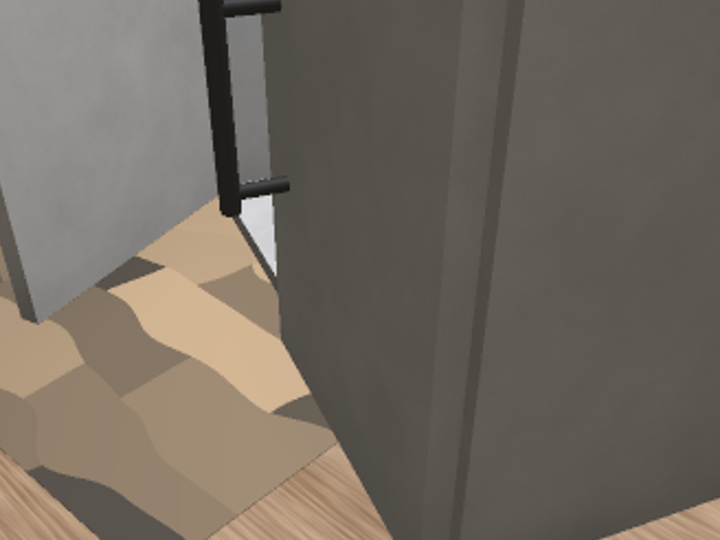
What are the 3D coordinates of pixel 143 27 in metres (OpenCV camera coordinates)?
(-0.137, -0.152, 0.564)

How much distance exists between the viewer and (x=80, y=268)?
22.03 inches

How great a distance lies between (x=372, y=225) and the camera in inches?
13.30

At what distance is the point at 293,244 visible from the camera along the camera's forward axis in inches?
17.85

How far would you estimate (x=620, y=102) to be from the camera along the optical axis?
268 mm

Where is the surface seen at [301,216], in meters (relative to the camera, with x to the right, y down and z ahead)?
(-0.029, -0.026, 0.427)

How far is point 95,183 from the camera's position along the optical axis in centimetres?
55.5

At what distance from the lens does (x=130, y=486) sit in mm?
425

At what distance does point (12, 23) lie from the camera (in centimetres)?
47.0

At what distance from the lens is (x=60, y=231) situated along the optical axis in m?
0.536

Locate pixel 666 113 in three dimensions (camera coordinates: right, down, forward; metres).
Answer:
(0.097, -0.049, 0.277)

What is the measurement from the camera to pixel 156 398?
48.2 cm
